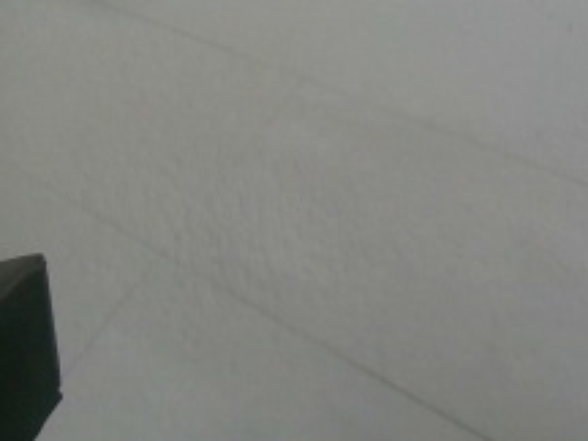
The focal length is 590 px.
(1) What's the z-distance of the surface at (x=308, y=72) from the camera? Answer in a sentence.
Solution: The z-distance from the camera to the surface at (x=308, y=72) is 24.4 centimeters.
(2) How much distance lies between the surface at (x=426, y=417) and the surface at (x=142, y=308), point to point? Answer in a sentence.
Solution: The segment joining the surface at (x=426, y=417) and the surface at (x=142, y=308) has a length of 9.7 centimeters.
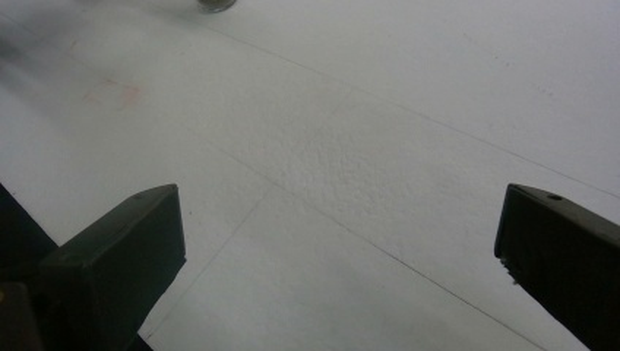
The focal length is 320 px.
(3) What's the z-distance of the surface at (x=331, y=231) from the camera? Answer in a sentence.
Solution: The z-distance from the camera to the surface at (x=331, y=231) is 18.1 centimeters.
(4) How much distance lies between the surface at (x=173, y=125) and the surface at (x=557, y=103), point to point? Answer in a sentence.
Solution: The segment joining the surface at (x=173, y=125) and the surface at (x=557, y=103) has a length of 26.3 centimeters.
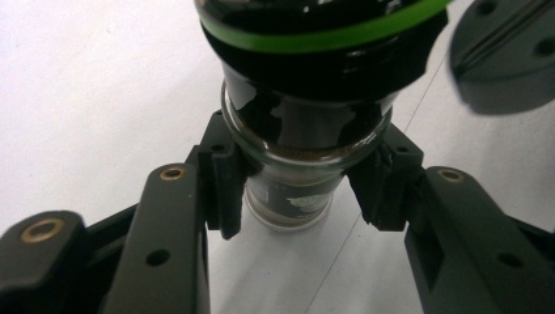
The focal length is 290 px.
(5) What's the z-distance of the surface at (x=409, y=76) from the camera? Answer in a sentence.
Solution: The z-distance from the camera to the surface at (x=409, y=76) is 4.5 centimeters.
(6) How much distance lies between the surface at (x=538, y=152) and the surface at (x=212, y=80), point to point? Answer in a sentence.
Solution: The segment joining the surface at (x=538, y=152) and the surface at (x=212, y=80) has a length of 18.6 centimeters.
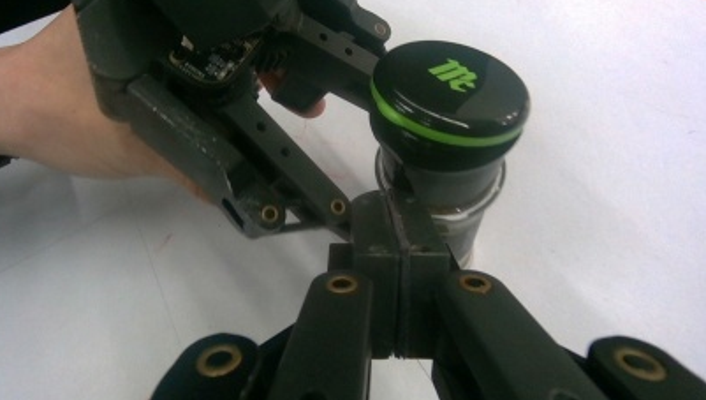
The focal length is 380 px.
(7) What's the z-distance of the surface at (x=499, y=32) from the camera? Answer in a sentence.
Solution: The z-distance from the camera to the surface at (x=499, y=32) is 26.5 centimeters.
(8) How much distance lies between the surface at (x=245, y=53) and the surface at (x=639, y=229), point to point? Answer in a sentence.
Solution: The segment joining the surface at (x=245, y=53) and the surface at (x=639, y=229) has a length of 19.4 centimeters.
